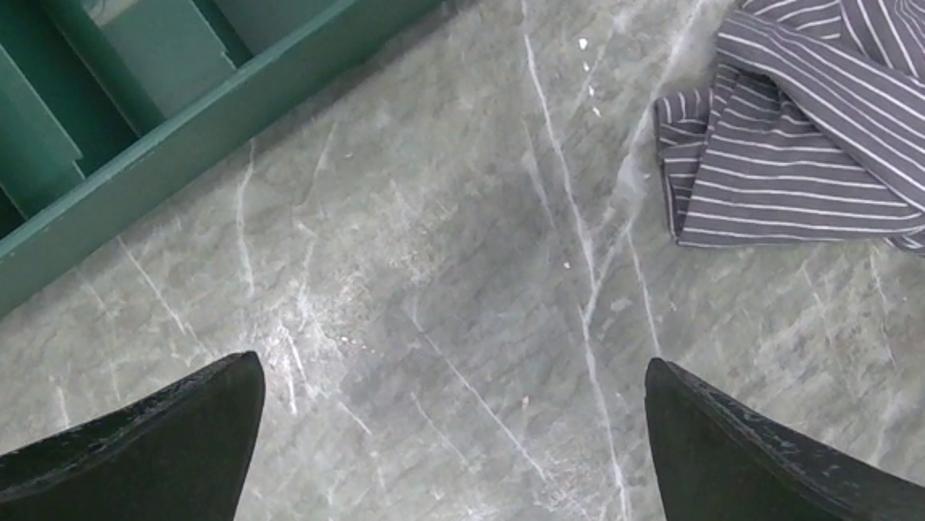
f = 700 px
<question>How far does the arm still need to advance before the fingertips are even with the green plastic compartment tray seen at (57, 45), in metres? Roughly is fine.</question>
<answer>0.17 metres ahead.</answer>
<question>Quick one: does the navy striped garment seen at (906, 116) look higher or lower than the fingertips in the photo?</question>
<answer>The navy striped garment seen at (906, 116) is higher in the photo.</answer>
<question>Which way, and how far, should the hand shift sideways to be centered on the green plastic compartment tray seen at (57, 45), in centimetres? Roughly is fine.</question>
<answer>17 centimetres to the left, approximately.</answer>
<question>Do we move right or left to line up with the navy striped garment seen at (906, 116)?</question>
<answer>Right, as far as I can tell.</answer>
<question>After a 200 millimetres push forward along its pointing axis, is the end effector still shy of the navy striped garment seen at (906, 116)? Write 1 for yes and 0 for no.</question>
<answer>0</answer>
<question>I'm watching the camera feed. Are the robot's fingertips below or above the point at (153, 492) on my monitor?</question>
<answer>The robot's fingertips appear above the point at (153, 492) in the picture.</answer>
